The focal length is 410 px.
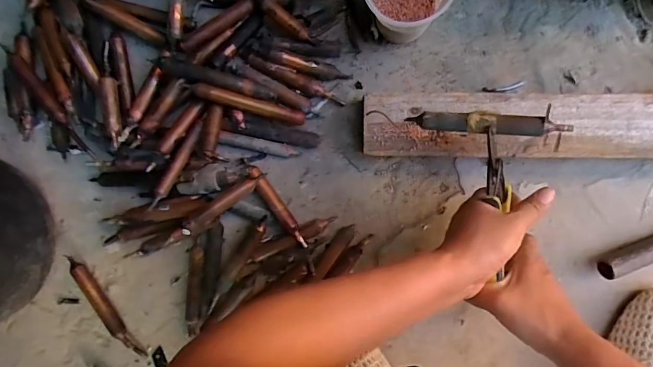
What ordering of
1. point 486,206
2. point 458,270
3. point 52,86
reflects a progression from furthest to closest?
point 52,86 > point 486,206 > point 458,270

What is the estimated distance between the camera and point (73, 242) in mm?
525

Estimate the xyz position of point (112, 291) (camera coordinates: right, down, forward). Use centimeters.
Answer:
(-27.5, 13.9, 52.2)

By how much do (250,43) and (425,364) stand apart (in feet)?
1.513

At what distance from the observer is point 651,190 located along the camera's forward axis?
19.72 inches

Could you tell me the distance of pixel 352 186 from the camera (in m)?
0.517

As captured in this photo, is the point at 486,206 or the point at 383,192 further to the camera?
the point at 383,192

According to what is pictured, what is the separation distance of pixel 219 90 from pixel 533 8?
15.35 inches

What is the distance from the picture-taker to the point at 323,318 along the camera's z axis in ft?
0.969

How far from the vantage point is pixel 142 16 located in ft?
1.616

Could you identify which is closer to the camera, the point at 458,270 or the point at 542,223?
the point at 458,270

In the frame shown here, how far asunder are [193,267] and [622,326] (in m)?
0.528

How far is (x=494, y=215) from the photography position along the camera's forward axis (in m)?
0.367

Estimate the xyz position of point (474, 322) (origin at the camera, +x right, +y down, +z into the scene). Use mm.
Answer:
(183, 173, 504)

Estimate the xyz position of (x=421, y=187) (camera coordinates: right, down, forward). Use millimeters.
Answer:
(119, 5, 512)

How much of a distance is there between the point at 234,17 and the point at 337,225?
0.281 metres

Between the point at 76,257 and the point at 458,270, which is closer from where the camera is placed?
the point at 458,270

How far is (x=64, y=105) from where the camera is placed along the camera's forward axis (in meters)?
0.484

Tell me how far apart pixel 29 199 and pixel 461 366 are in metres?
0.570

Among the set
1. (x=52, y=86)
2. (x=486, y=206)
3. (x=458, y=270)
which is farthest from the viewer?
(x=52, y=86)

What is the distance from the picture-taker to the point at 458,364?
52.3 centimetres

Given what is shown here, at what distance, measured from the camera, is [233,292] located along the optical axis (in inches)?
20.22

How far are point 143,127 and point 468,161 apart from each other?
1.287 feet
